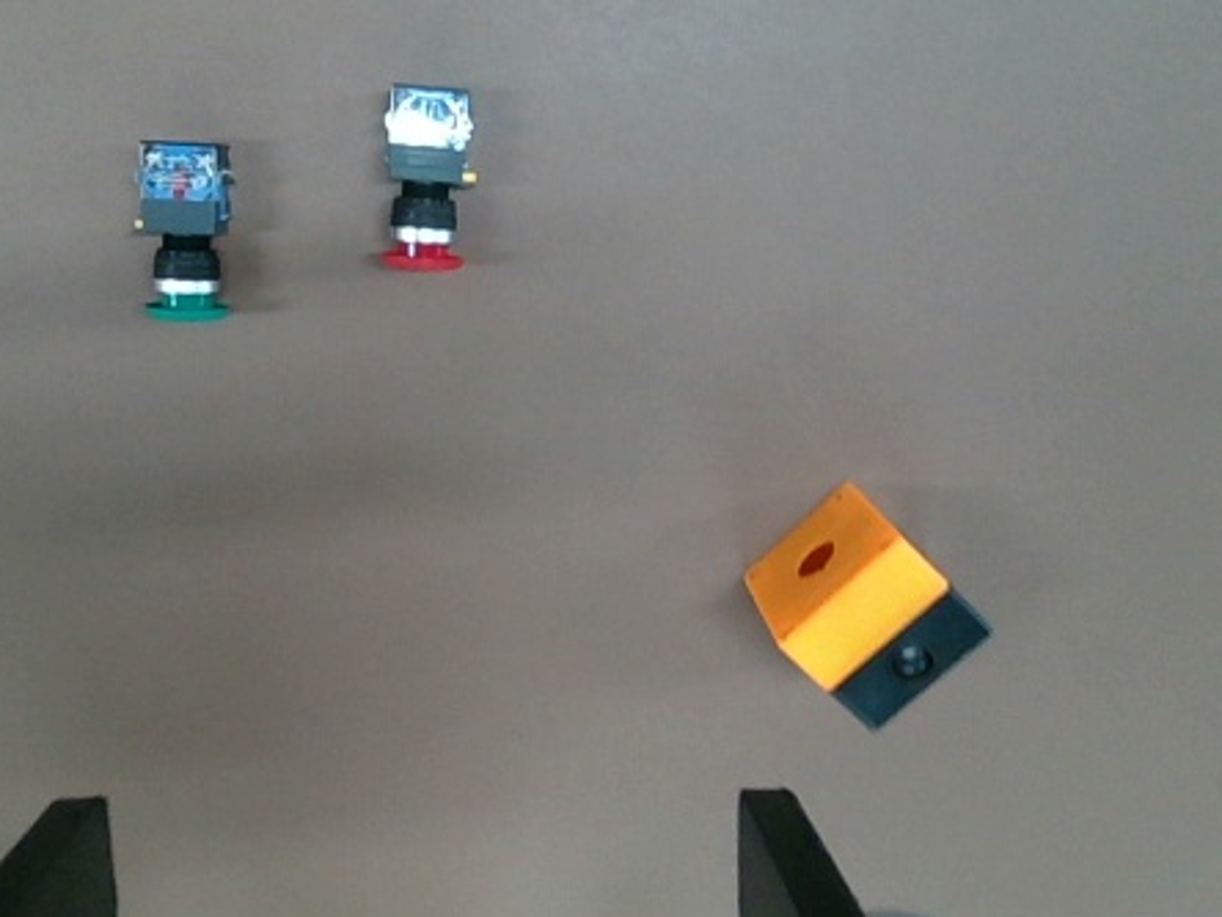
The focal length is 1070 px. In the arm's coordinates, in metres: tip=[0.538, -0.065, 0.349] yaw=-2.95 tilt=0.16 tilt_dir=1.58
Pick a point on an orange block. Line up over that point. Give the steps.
Orange block: at (860, 598)
Where the gripper would land: (486, 350)
Offset right in the picture ≈ 0.162 m
Offset up in the picture ≈ -0.096 m
Picture right, in the arm's axes = (cos(yaw), sin(yaw)) = (cos(-2.95), sin(-2.95)) = (-0.982, -0.190)
Picture up, in the arm's axes = (-sin(yaw), cos(yaw)) = (0.190, -0.982)
Move = offset right * picture right + offset up * picture up = 0.162 * (-0.982, -0.190) + (-0.096) * (0.190, -0.982) = (-0.177, 0.063) m
New position = tip + move = (0.538, -0.065) + (-0.177, 0.063) = (0.361, -0.002) m
Distance to move = sqrt((-0.177)^2 + 0.063^2) = 0.188 m
Lined up before the move (within 0.02 m)? 0.188 >= 0.02, so no
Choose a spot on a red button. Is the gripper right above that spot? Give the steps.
Red button: at (419, 177)
Where the gripper would land: (486, 350)
Offset right in the picture ≈ -0.027 m
Offset up in the picture ≈ 0.082 m
Picture right, in the arm's axes = (cos(yaw), sin(yaw)) = (cos(-2.95), sin(-2.95)) = (-0.982, -0.190)
Picture up, in the arm's axes = (-sin(yaw), cos(yaw)) = (0.190, -0.982)
Move = offset right * picture right + offset up * picture up = -0.027 * (-0.982, -0.190) + 0.082 * (0.190, -0.982) = (0.042, -0.075) m
New position = tip + move = (0.538, -0.065) + (0.042, -0.075) = (0.580, -0.140) m
Distance to move = sqrt(0.042^2 + (-0.075)^2) = 0.086 m
Lined up (within 0.02 m)? 0.086 >= 0.02, so no
